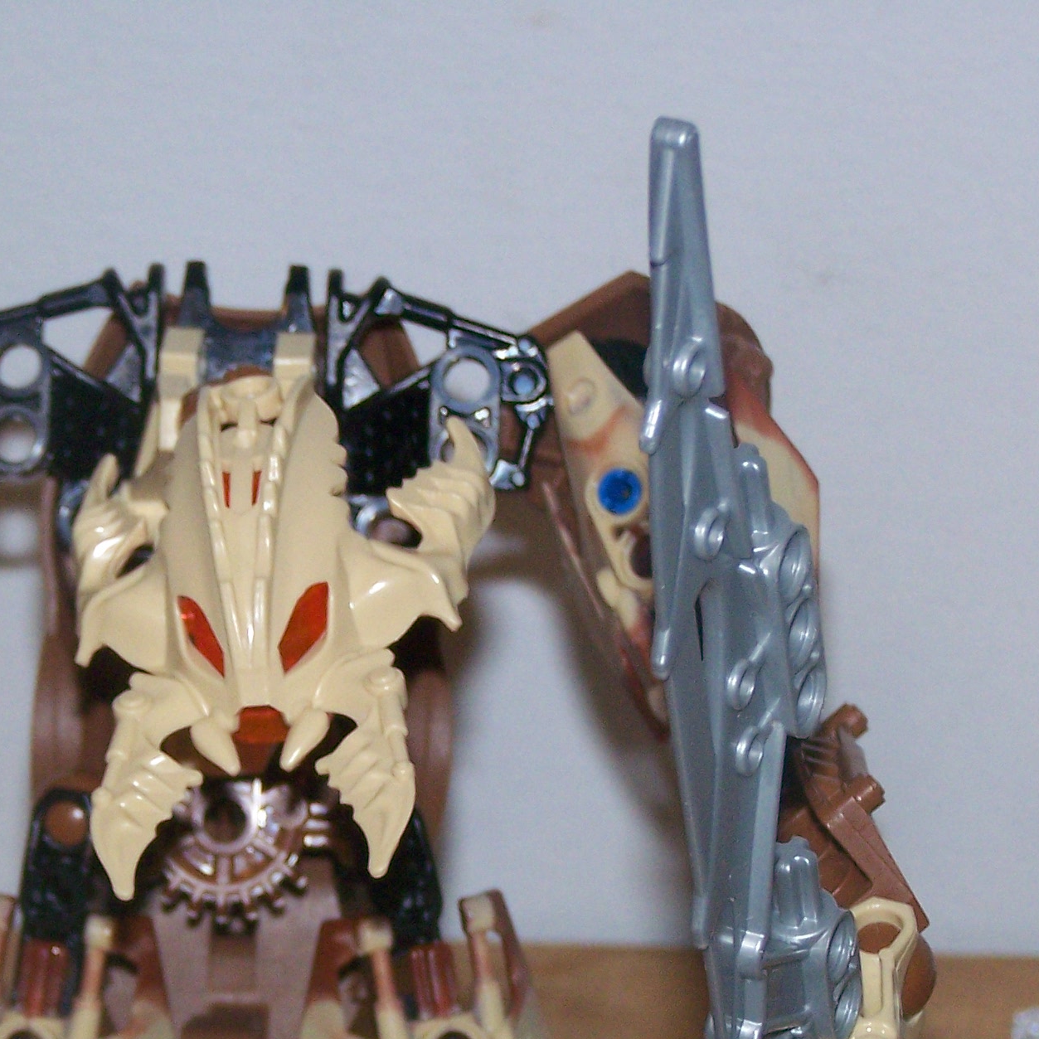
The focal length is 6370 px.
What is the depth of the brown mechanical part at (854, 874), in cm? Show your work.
Edges: (820, 724), (912, 1018)
Actual size ≈ 3.3 cm
Size in the image = √((912 - 820)² + (1018 - 724)²) = 308 px
Distance from the camera = focal length · actual size / size in the image = 6370 · 3.3 / 308 = 68.2 cm
